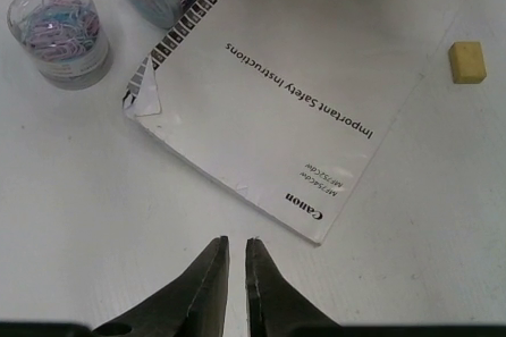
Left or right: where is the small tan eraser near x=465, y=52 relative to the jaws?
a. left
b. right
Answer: b
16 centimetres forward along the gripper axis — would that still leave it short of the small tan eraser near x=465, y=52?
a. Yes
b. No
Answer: a
